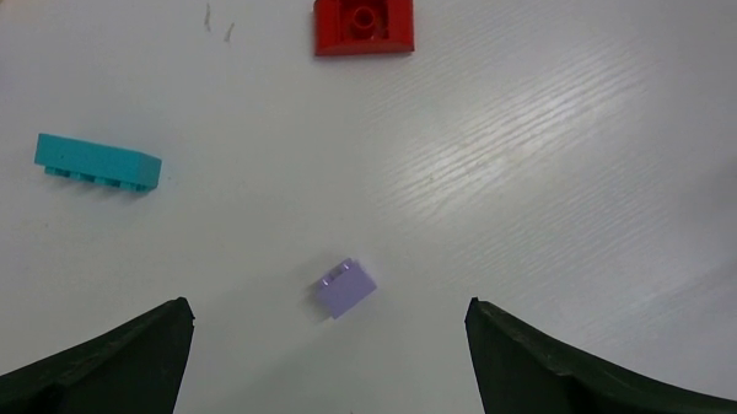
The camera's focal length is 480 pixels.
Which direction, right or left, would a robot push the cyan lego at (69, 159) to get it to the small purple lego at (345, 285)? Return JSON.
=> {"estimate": "right"}
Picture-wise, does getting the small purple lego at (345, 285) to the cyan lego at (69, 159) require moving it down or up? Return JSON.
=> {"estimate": "up"}
